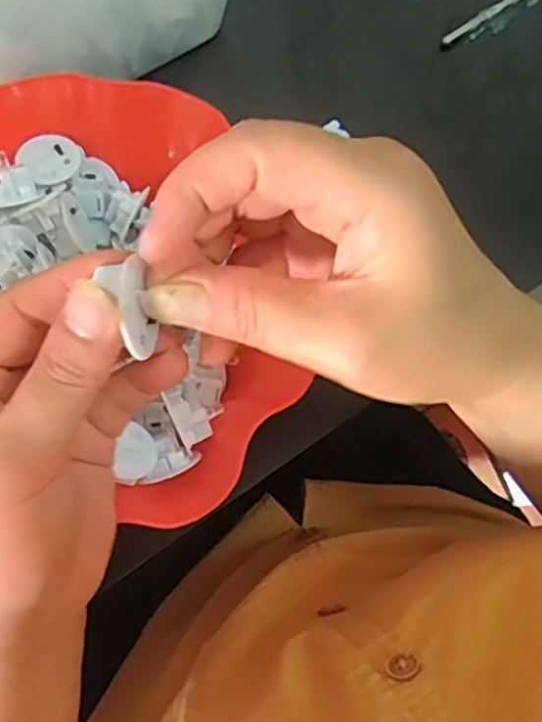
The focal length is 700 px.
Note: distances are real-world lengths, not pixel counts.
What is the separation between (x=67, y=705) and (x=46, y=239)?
213mm

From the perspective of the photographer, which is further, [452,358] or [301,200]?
[452,358]

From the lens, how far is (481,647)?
9.86 inches

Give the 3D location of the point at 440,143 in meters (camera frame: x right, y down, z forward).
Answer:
(0.100, -0.128, 0.429)

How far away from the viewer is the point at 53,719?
0.24 meters

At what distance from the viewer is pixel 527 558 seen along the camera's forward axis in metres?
0.29

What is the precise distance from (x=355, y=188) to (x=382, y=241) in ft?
0.06

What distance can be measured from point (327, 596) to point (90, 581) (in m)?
0.14

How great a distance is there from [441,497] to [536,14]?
30.8cm

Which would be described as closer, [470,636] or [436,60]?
[470,636]

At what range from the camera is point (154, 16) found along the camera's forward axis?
0.40 m

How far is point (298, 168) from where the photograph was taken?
0.19m

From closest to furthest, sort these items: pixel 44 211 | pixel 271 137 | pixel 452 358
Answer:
pixel 271 137 → pixel 452 358 → pixel 44 211

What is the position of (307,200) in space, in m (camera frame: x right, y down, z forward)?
(0.010, -0.044, 0.197)

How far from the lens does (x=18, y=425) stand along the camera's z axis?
0.20m

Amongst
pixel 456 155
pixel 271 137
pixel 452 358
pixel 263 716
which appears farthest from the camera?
pixel 456 155

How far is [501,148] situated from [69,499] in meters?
0.34

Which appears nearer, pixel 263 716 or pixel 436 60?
pixel 263 716

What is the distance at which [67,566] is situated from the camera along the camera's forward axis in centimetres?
22.7

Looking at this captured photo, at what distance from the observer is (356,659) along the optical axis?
26.7cm

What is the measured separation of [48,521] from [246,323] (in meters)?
0.09

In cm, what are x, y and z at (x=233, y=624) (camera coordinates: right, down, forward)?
(-1.8, 12.7, 32.6)

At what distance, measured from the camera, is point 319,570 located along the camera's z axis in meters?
0.36
